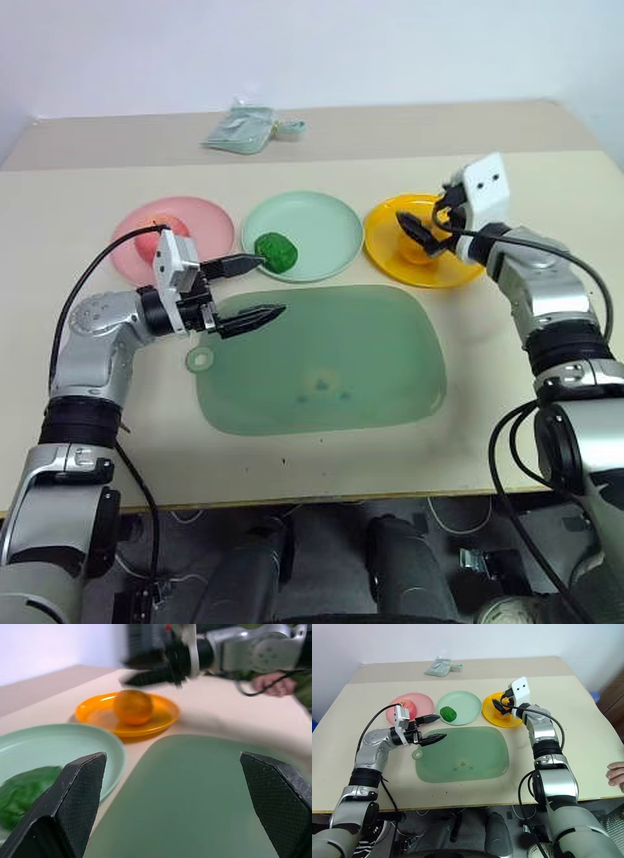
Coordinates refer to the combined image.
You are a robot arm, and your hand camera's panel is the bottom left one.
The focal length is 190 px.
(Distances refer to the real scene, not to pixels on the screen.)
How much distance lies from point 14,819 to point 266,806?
0.577ft

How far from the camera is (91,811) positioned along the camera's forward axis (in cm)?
7.9

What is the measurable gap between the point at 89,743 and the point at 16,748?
0.322 feet

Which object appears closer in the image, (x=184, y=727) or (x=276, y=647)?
(x=276, y=647)

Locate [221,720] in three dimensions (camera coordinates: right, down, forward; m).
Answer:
(0.134, -0.043, 0.390)

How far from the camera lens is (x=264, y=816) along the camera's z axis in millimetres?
80

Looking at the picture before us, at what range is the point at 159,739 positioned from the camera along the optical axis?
31.7cm

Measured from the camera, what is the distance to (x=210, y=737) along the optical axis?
0.327 meters

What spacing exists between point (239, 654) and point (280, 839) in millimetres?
275

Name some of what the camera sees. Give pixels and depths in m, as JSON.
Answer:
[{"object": "orange", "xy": [133, 706], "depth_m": 0.319}]

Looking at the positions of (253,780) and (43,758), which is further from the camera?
(43,758)

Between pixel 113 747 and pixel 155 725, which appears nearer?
pixel 113 747

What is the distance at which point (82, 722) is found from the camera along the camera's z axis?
0.328 metres

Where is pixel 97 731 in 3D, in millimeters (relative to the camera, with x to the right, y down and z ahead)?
(-88, -16, 292)

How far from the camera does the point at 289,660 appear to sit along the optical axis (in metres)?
0.262

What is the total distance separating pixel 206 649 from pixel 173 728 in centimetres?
14.0

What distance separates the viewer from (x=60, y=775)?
0.070 m

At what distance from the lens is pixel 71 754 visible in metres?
0.265
